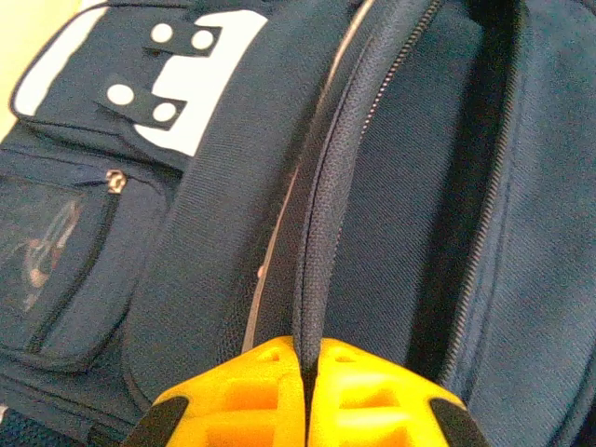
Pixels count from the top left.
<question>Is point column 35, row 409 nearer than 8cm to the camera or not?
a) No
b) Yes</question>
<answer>a) No</answer>
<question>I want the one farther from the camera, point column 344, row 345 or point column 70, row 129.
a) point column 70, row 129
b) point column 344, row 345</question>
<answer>a) point column 70, row 129</answer>
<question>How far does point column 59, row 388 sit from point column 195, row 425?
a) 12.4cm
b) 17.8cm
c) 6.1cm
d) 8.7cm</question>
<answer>b) 17.8cm</answer>
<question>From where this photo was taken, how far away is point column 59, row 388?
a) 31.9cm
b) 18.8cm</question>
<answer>b) 18.8cm</answer>
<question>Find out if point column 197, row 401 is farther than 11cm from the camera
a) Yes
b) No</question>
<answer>b) No</answer>
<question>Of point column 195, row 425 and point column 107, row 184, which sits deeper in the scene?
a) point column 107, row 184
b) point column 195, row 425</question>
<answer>a) point column 107, row 184</answer>
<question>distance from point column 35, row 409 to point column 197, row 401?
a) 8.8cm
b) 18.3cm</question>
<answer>b) 18.3cm</answer>
